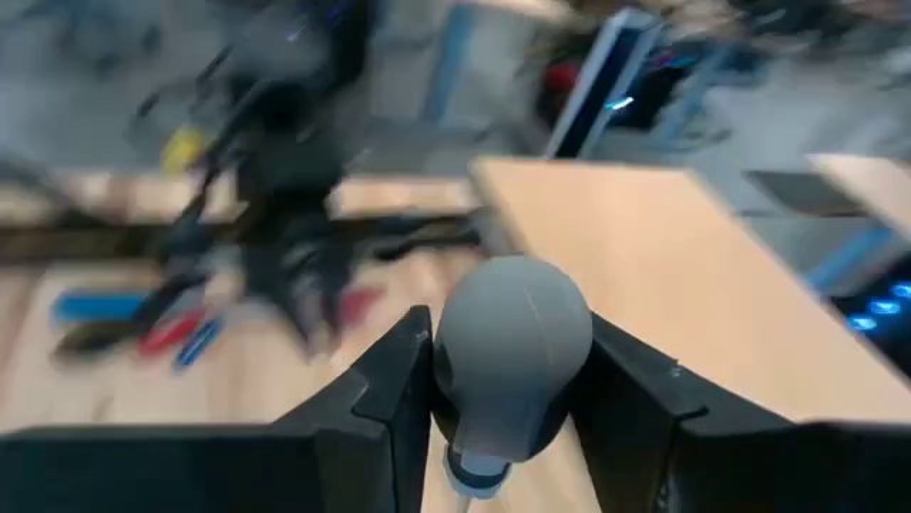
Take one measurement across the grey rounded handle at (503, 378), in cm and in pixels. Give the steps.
Physical size ≈ 2.6 cm
Edge pixels: (434, 351), (567, 403)
Size in pixels = sqrt((567 - 434)^2 + (403 - 351)^2) = 143 px
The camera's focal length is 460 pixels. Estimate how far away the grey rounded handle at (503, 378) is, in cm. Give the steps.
Distance = focal length * physical size / size in pixels = 460 * 2.6 / 143 = 8.4 cm
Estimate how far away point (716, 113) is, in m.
3.74
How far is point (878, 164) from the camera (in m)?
2.01
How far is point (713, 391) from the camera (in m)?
0.07
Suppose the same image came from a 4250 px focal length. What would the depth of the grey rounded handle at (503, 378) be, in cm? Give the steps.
Distance = focal length * physical size / size in pixels = 4250 * 2.6 / 143 = 77.3 cm
